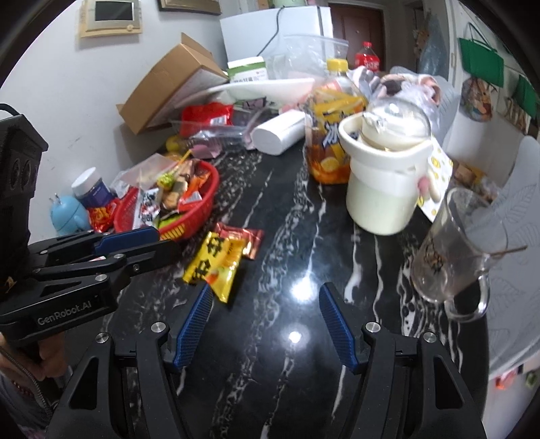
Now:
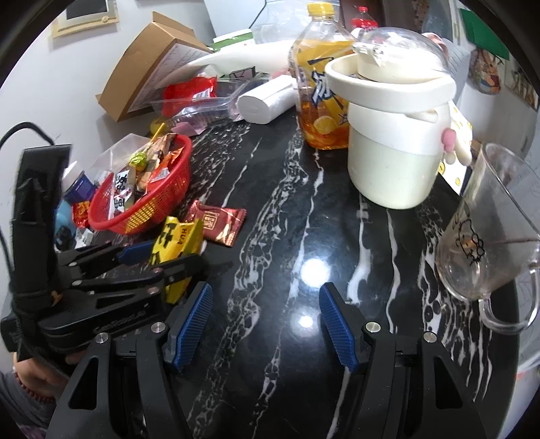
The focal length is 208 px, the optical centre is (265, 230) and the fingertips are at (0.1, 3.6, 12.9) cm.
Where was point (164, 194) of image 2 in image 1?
[197, 215]
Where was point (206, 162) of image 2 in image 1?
[225, 186]
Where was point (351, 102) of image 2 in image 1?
[355, 158]
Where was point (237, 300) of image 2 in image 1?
[261, 300]
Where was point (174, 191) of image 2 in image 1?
[203, 212]
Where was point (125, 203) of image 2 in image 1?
[153, 218]
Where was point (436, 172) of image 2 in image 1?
[414, 206]
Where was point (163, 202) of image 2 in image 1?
[194, 222]
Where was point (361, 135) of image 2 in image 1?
[359, 181]
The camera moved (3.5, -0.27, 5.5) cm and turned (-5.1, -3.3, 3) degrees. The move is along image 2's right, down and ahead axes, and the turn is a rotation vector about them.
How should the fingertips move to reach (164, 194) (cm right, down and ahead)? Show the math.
In image 1: (197, 215)
Lens distortion: too large to triangulate
Estimated depth ≈ 20.0 cm
Right of the camera ≈ -10.7 cm
Down from the camera ≈ -3.9 cm
From the fingertips = (right, down, depth) − fingertips = (-10.7, -3.9, 20.0) − (0.1, 3.6, 12.9) = (-10.8, -7.5, 7.1) cm
Between the fingers? no
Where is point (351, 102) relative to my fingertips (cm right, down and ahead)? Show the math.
In image 1: (355, 158)
Lens distortion: too large to triangulate
Estimated depth ≈ 11.1 cm
Right of the camera ≈ 5.8 cm
Down from the camera ≈ -8.6 cm
From the fingertips = (right, down, depth) − fingertips = (5.8, -8.6, 11.1) − (0.1, 3.6, 12.9) = (5.7, -12.2, -1.8) cm
Between the fingers? no
